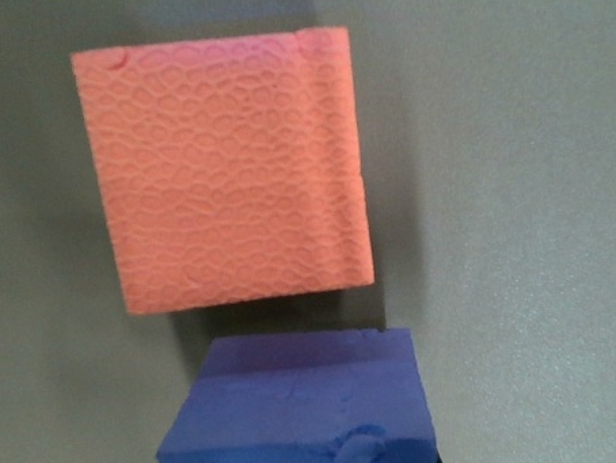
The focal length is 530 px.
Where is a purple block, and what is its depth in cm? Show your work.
Pixel: (297, 456)
Endpoints: (159, 459), (436, 459)
Size in the image = 436 - 159 = 277 px
Physical size ~ 6.0 cm
Depth = focal length * physical size / size in the image = 530 * 6.0 / 277 = 11.5 cm
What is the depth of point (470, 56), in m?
0.169
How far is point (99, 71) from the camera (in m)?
0.115
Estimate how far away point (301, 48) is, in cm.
11.5
